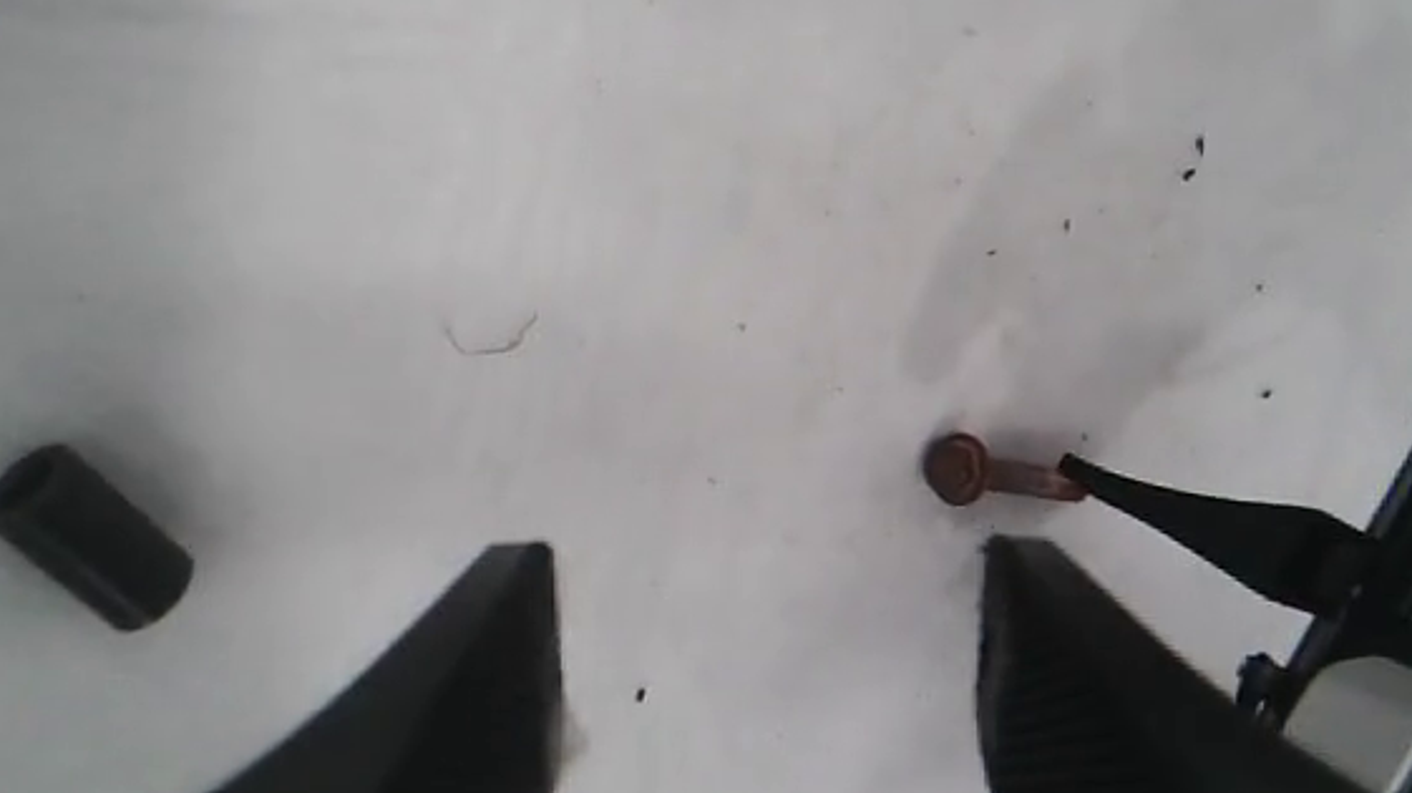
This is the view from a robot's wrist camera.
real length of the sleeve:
3.9 cm.
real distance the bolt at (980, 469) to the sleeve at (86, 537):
23.0 cm.
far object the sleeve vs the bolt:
The bolt.
